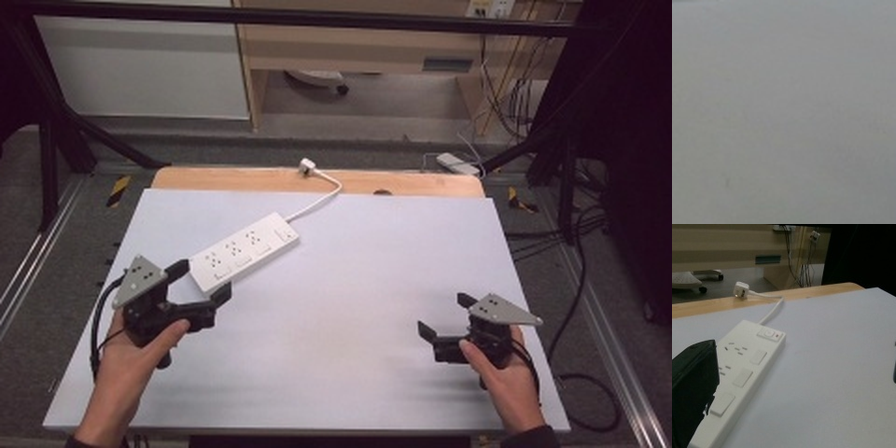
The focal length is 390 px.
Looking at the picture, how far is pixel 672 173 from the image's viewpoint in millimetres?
205

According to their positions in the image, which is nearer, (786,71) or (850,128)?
(850,128)

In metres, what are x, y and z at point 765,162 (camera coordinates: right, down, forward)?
(-0.010, 0.027, 0.206)

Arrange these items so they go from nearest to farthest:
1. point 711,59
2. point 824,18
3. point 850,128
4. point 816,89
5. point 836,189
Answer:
point 836,189
point 850,128
point 816,89
point 711,59
point 824,18

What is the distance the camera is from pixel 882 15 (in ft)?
1.059

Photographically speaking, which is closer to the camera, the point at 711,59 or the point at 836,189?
the point at 836,189

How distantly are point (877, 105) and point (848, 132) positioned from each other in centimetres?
3.0

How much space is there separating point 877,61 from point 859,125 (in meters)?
0.068

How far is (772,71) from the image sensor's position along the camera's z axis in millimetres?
270

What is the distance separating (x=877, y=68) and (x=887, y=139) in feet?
0.227

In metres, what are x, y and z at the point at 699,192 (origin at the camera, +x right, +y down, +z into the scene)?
(-0.042, 0.041, 0.193)

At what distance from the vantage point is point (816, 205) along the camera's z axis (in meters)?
0.183

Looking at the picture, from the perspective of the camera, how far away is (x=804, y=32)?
0.308 metres

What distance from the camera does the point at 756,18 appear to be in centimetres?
33.2

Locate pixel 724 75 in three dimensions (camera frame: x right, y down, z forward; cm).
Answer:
(-4.1, -2.5, 27.1)

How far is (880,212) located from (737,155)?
8.2 centimetres

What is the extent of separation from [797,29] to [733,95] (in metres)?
0.093

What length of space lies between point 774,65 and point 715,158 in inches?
3.71

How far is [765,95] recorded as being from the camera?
25.0 centimetres

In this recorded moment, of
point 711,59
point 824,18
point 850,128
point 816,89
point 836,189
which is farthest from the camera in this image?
point 824,18

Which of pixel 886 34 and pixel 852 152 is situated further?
pixel 886 34

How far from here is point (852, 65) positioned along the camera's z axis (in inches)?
10.67

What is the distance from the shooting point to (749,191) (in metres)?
0.192
